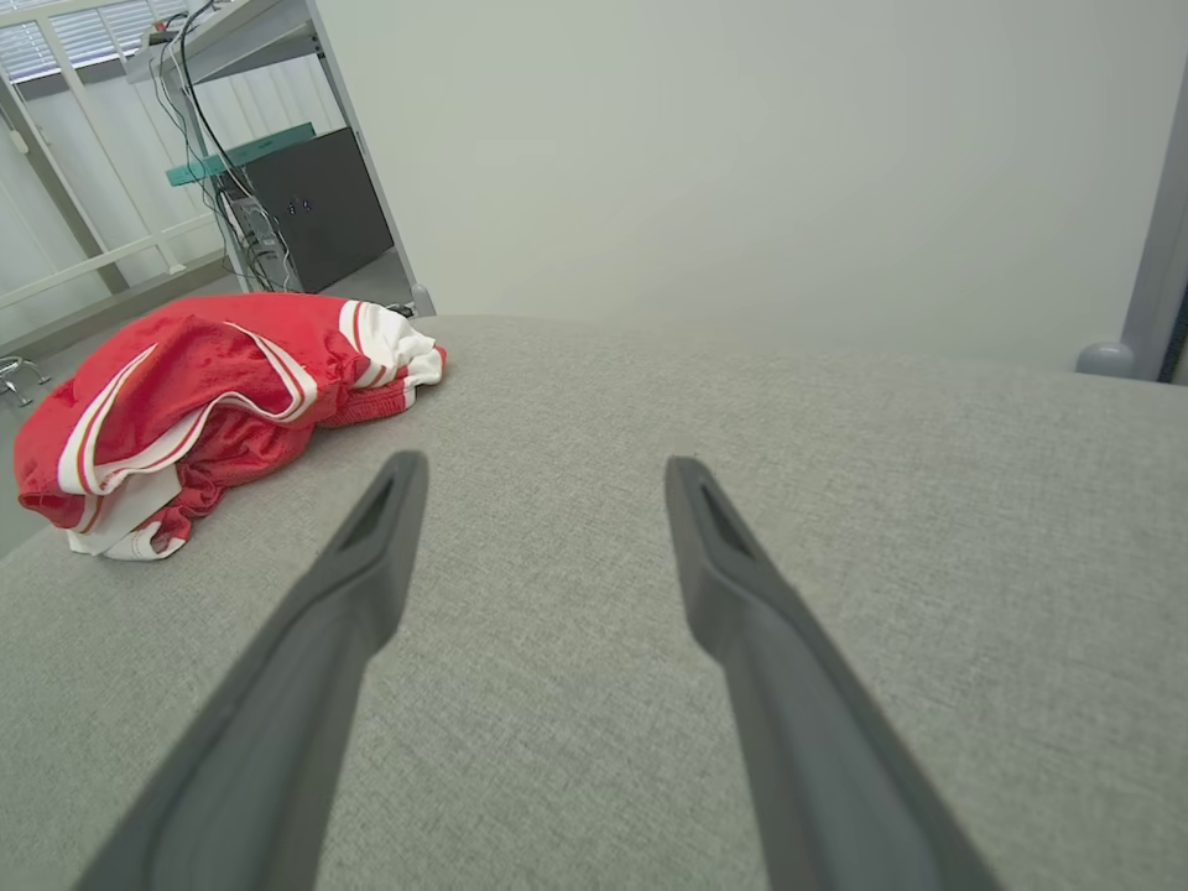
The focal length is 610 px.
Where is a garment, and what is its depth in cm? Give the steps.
Location: (198, 397)
Opposite edges: (35, 512), (371, 302)
Apparent span = sqrt((371 - 35)^2 + (512 - 302)^2) = 396 px
Real span ≈ 24.6 cm
Distance = focal length * real span / apparent span = 610 * 24.6 / 396 = 37.9 cm
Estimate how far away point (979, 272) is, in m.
0.542
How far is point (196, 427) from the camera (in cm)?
35.1
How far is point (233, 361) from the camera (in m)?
0.358
